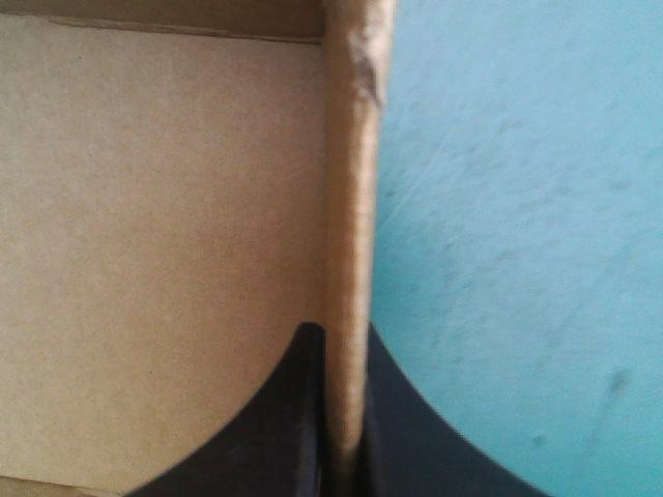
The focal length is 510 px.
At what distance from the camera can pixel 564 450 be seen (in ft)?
0.694

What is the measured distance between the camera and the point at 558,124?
0.195 meters

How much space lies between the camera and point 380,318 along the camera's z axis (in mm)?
205

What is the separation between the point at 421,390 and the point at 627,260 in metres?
0.095

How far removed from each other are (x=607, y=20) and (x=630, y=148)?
0.049 metres

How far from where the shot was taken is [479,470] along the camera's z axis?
0.214ft

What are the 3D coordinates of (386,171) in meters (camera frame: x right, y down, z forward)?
(0.022, -0.020, 0.197)

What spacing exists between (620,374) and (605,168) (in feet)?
0.272

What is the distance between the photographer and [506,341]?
20.6 cm

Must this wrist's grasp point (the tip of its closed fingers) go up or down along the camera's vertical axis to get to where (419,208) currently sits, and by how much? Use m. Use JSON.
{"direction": "up", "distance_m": 0.038}

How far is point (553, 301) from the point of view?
0.665 feet

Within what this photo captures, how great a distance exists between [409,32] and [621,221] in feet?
0.356

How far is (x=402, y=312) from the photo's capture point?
0.671 feet

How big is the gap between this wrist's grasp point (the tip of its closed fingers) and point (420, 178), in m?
0.096

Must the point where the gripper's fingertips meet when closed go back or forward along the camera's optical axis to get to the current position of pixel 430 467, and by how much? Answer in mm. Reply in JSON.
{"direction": "back", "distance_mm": 56}

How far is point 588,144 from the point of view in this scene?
19.6cm

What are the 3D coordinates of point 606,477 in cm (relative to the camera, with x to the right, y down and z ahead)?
(11.3, 10.4, 21.2)

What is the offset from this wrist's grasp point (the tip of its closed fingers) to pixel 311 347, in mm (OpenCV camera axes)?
(-5, -7, -19)

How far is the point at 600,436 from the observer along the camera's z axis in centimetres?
21.0

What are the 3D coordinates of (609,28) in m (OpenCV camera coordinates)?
(0.104, -0.073, 0.192)

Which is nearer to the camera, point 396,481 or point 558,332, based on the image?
point 396,481

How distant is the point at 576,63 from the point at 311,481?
18.5 cm

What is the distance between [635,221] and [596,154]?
0.030m

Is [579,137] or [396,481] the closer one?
[396,481]
